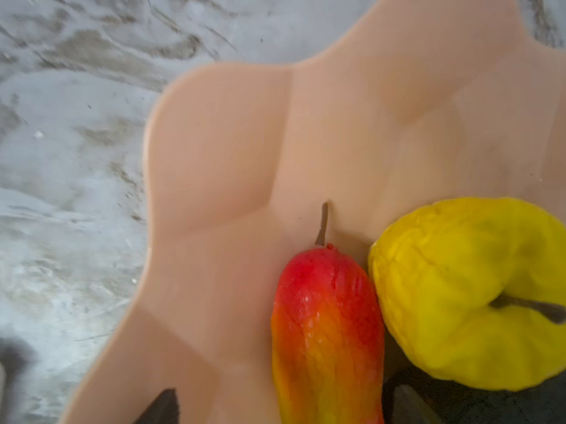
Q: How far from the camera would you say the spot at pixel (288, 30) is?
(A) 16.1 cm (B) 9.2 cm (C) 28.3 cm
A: (A)
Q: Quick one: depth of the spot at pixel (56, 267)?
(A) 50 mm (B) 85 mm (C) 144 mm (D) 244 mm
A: (C)
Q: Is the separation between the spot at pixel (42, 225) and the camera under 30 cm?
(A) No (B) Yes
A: (B)
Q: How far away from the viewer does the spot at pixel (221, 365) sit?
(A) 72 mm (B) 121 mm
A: (B)
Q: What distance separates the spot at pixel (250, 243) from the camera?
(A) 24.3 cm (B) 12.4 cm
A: (B)
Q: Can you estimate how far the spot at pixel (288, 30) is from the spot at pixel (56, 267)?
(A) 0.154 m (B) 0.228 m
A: (A)
